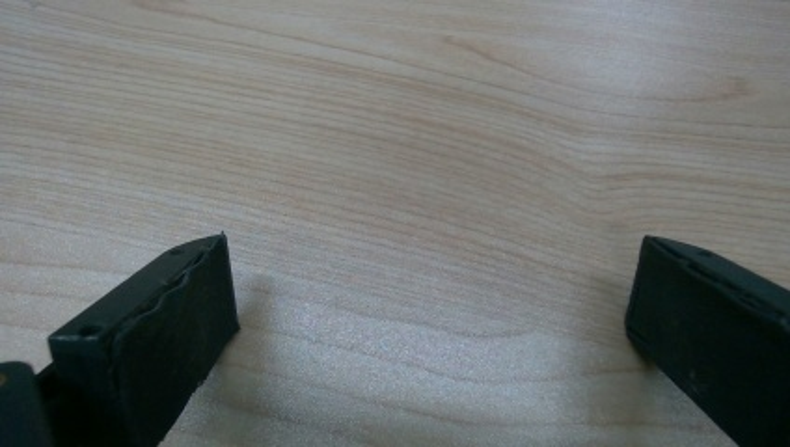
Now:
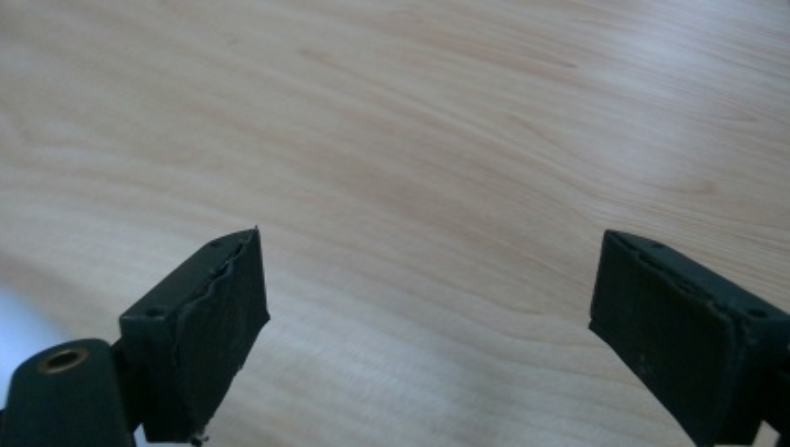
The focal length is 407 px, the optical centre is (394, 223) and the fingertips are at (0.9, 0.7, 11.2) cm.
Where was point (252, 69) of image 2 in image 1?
[64, 39]
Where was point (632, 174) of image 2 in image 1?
[626, 88]
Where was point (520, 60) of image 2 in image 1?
out of view
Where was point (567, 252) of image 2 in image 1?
[548, 225]
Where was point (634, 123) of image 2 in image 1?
[617, 16]
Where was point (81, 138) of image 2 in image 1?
out of view
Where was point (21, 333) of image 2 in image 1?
out of view
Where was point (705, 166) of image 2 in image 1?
[727, 57]
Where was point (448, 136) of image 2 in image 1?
[353, 83]
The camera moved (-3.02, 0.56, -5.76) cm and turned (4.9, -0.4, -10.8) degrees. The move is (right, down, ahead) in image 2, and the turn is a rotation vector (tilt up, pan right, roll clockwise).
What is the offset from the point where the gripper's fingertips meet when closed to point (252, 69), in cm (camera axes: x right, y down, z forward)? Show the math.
In image 1: (64, 39)
Lens distortion: small
Without the rotation = (64, 39) rotated by (-4.9, 0.4, 10.8) degrees = (117, 25)
Disparity in x = 117 - 252 = -135 px
Pixels from centre = 117 - 394 = -277 px
Depth = (focal length × move right - pixels from centre × move ahead) / disparity = (407 × (-3.02) - (-277) × (-5.76)) / (-135) = (-1229.14 - 1595.52) / (-135) = -2824.66 / (-135) = 20.9 cm
Right of the camera = (x - centre x) × depth / focal length = (252 - 394) × 20.9 / 407 = -7.3 cm
Down from the camera = (y - centre y) × depth / focal length = (69 - 223) × 20.9 / 407 = -7.9 cm
From the fingertips = (right, down, depth) - fingertips = (-7.3, -7.9, 20.9) - (0.9, 0.7, 11.2) = (-8.2, -8.6, 9.7) cm
Between the fingers? no
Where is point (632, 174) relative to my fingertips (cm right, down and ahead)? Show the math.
In image 1: (626, 88)
Lens distortion: small
Without the rotation = (626, 88) rotated by (-4.9, 0.4, 10.8) degrees = (643, 170)
Disparity in x = 643 - 632 = 11 px
Pixels from centre = 643 - 394 = 249 px
Depth = (focal length × move right - pixels from centre × move ahead) / disparity = (407 × (-3.02) - 249 × (-5.76)) / 11 = (-1229.14 - (-1434.24)) / 11 = 205.1 / 11 = 18.6 cm
Right of the camera ≈ 11.0 cm
Down from the camera ≈ -2.2 cm
From the fingertips = (right, down, depth) - fingertips = (11.0, -2.2, 18.6) - (0.9, 0.7, 11.2) = (10.1, -2.9, 7.4) cm
Between the fingers? no
